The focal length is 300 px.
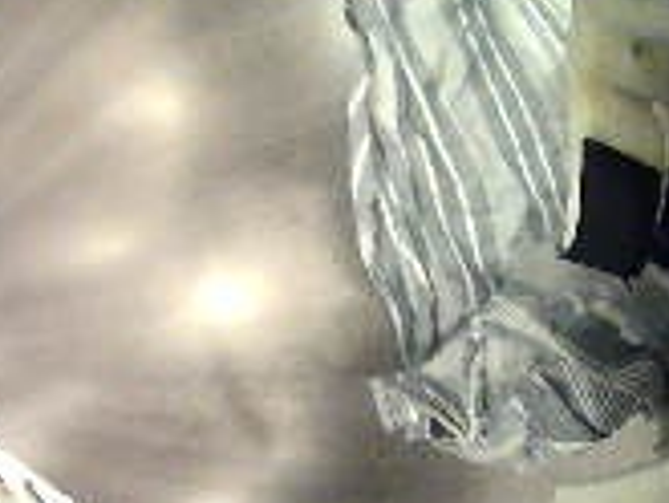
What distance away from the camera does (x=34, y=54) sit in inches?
7.35

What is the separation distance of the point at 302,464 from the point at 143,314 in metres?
0.18

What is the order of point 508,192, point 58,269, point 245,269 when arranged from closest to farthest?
point 508,192 → point 245,269 → point 58,269

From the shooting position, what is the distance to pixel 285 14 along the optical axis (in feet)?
0.53

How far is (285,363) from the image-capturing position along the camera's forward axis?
0.633 ft

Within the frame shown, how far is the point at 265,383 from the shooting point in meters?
0.20

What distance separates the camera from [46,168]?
0.20m

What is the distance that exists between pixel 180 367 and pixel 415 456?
19.0 cm

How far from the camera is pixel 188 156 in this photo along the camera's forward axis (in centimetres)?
18.3

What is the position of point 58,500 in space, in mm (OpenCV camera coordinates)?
(-1320, 1310, 789)

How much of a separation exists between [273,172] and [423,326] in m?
0.12

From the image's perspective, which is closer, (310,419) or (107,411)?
(310,419)

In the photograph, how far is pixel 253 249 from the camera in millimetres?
186

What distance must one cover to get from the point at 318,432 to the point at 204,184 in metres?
0.19

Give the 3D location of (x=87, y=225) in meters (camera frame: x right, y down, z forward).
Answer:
(-0.207, -0.029, 0.202)

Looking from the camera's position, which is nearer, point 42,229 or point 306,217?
point 306,217

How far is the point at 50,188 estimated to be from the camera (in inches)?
8.04

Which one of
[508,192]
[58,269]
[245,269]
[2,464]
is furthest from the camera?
[2,464]

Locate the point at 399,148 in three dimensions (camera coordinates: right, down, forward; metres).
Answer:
(0.036, -0.055, 0.165)

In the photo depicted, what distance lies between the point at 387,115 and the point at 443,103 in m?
0.03

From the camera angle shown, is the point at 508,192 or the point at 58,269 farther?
the point at 58,269

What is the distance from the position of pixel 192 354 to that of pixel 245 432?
0.08 metres

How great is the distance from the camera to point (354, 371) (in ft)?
0.61
